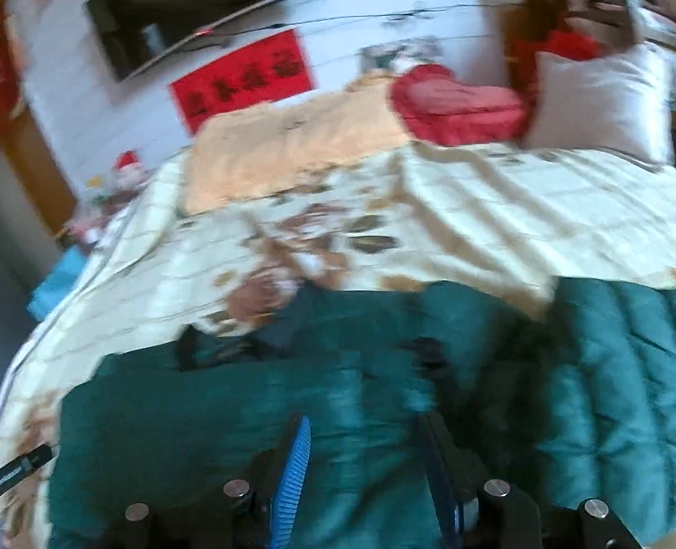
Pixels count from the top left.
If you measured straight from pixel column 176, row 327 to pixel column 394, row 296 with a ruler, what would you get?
Estimated: 0.298 metres.
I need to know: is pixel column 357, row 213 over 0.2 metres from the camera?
yes
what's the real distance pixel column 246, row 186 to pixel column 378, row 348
My estimate is 0.772 metres.
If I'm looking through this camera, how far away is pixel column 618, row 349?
Somewhere near 0.135 metres.
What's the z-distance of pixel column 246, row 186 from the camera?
I'd say 0.883 metres.
